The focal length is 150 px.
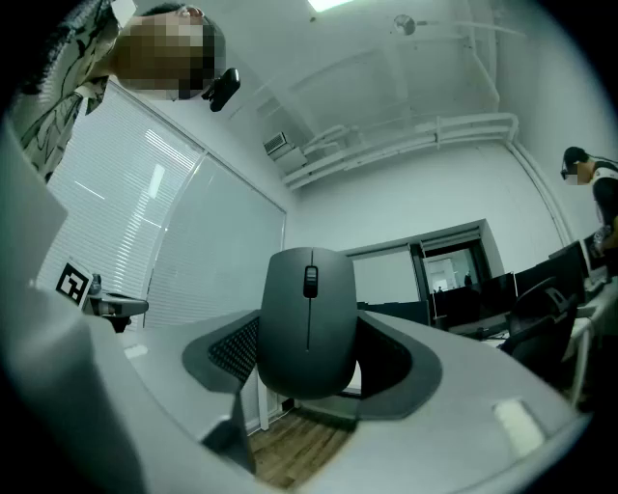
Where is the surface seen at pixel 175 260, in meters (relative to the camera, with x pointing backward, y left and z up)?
(-0.746, 0.860, -0.104)

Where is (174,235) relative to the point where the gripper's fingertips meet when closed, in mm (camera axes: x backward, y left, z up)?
(-653, 875, 106)

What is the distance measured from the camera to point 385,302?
127.4cm

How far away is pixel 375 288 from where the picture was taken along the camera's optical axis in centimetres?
137.4

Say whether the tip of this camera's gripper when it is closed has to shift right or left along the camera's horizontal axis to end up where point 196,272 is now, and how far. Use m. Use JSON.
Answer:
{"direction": "left", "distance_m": 0.771}

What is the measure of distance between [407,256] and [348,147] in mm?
1589

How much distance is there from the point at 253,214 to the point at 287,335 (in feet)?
4.88

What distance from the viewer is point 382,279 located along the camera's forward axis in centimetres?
136.8

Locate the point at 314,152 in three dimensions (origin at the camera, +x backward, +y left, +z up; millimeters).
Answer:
(-1914, -85, 1322)

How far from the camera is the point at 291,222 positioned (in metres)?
1.93

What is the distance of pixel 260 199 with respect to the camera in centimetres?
153.5

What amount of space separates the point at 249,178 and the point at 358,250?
1403mm

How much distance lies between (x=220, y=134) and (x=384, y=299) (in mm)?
2331

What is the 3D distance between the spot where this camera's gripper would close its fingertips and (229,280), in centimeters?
117.7

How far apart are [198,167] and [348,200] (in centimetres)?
162.6

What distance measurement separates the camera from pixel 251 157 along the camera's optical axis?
58.30 inches

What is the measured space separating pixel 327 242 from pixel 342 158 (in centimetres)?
107.9

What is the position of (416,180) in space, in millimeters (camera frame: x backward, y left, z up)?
(-1355, -1226, 715)

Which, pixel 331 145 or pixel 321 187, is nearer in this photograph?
pixel 331 145

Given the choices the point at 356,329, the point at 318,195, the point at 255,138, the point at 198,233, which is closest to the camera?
the point at 356,329

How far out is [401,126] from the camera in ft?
4.80

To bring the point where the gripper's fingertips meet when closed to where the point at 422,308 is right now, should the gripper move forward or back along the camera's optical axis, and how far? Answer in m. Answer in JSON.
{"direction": "forward", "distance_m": 0.450}

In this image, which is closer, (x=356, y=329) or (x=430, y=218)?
(x=356, y=329)

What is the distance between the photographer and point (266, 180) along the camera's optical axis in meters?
1.66

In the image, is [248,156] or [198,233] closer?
[198,233]

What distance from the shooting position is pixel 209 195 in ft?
3.36

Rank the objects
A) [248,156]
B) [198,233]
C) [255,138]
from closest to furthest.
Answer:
[198,233]
[248,156]
[255,138]
